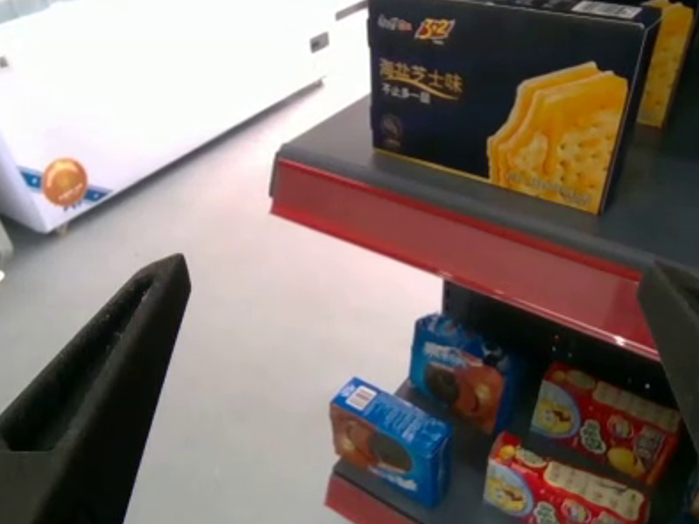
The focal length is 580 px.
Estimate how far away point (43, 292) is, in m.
1.595
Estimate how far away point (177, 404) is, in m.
1.290
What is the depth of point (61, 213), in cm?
178.4
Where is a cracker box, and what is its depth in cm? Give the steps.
Location: (510, 91)
Edges: (369, 81), (635, 111)
Size in pixels = sqrt((635 - 369)^2 + (111 - 81)^2) = 268 px
Physical size ≈ 15.5 cm
Depth = focal length * physical size / size in pixels = 580 * 15.5 / 268 = 33.5 cm
